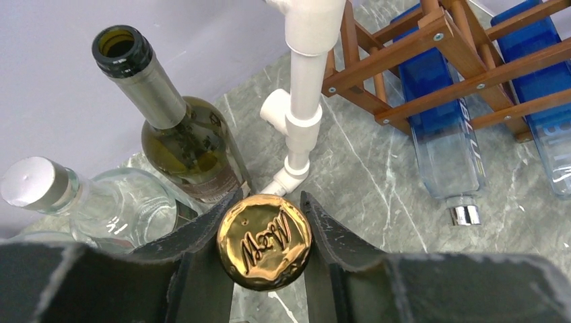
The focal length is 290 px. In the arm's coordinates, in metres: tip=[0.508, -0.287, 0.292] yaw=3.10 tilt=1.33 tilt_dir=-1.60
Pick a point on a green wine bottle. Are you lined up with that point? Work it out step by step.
Green wine bottle: at (189, 145)
Spot straight below the gripper: (285, 260)
Gap right in the image ~ -0.072 m
Gap up in the image ~ 0.063 m
Image right, in the arm's axes = (cos(yaw), sin(yaw)) = (cos(3.10), sin(3.10)) = (-0.999, 0.042)
Image up, in the arm's axes = (-sin(yaw), cos(yaw)) = (-0.042, -0.999)
Move = gap right * image right + gap up * image up = -0.072 * (-0.999, 0.042) + 0.063 * (-0.042, -0.999) = (0.069, -0.066) m
New position = tip + move = (0.508, -0.287) + (0.069, -0.066) = (0.577, -0.353) m
Distance to move = sqrt(0.069**2 + (-0.066)**2) = 0.095 m
Lined up (within 0.02 m)? 0.095 >= 0.02, so no
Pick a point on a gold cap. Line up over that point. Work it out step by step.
Gold cap: at (264, 233)
Spot straight below the gripper: (285, 260)
Gap right in the image ~ 0.001 m
Gap up in the image ~ -0.027 m, ignoring height (the point only appears above the landing spot because of the viewpoint)
Image right, in the arm's axes = (cos(yaw), sin(yaw)) = (cos(3.10), sin(3.10)) = (-0.999, 0.042)
Image up, in the arm's axes = (-sin(yaw), cos(yaw)) = (-0.042, -0.999)
Move = gap right * image right + gap up * image up = 0.001 * (-0.999, 0.042) + (-0.027) * (-0.042, -0.999) = (0.000, 0.027) m
New position = tip + move = (0.508, -0.287) + (0.000, 0.027) = (0.508, -0.260) m
Distance to move = sqrt(0.000**2 + 0.027**2) = 0.027 m
Lined up before moving (within 0.02 m)? 0.027 >= 0.02, so no
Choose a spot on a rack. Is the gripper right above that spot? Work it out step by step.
Rack: at (450, 31)
Spot straight below the gripper: (285, 260)
Gap right in the image ~ 0.136 m
Gap up in the image ~ 0.147 m
Image right, in the arm's axes = (cos(yaw), sin(yaw)) = (cos(3.10), sin(3.10)) = (-0.999, 0.042)
Image up, in the arm's axes = (-sin(yaw), cos(yaw)) = (-0.042, -0.999)
Move = gap right * image right + gap up * image up = 0.136 * (-0.999, 0.042) + 0.147 * (-0.042, -0.999) = (-0.142, -0.141) m
New position = tip + move = (0.508, -0.287) + (-0.142, -0.141) = (0.366, -0.428) m
Distance to move = sqrt((-0.142)**2 + (-0.141)**2) = 0.200 m
Lined up (within 0.02 m)? 0.200 >= 0.02, so no
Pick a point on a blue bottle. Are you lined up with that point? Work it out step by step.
Blue bottle: at (548, 81)
Spot straight below the gripper: (285, 260)
Gap right in the image ~ 0.341 m
Gap up in the image ~ 0.211 m
Image right, in the arm's axes = (cos(yaw), sin(yaw)) = (cos(3.10), sin(3.10)) = (-0.999, 0.042)
Image up, in the arm's axes = (-sin(yaw), cos(yaw)) = (-0.042, -0.999)
Move = gap right * image right + gap up * image up = 0.341 * (-0.999, 0.042) + 0.211 * (-0.042, -0.999) = (-0.350, -0.196) m
New position = tip + move = (0.508, -0.287) + (-0.350, -0.196) = (0.158, -0.483) m
Distance to move = sqrt((-0.350)**2 + (-0.196)**2) = 0.401 m
Lined up (within 0.02 m)? 0.401 >= 0.02, so no
